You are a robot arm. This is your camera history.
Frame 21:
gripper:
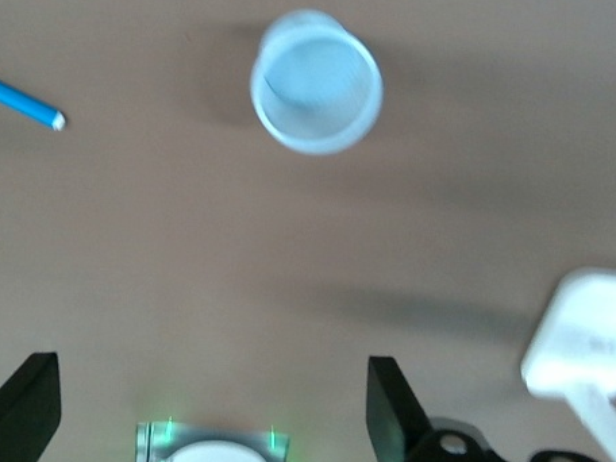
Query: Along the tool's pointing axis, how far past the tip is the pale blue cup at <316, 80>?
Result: 309 millimeters
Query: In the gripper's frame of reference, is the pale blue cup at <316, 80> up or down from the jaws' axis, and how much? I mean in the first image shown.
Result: up by 110 millimeters
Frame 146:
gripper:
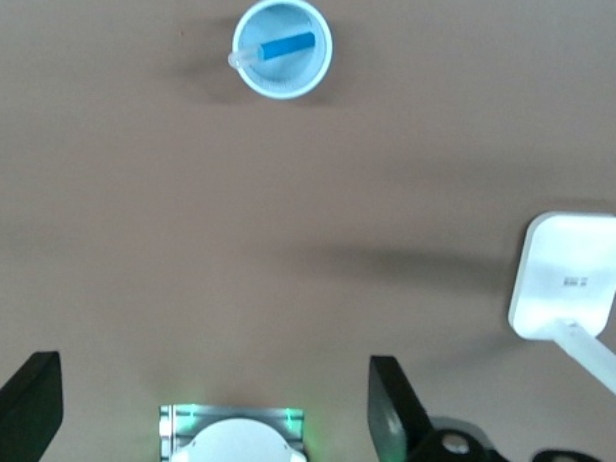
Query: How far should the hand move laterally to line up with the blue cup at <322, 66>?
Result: right by 76 millimeters
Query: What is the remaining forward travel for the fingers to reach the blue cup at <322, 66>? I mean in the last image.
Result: 333 millimeters
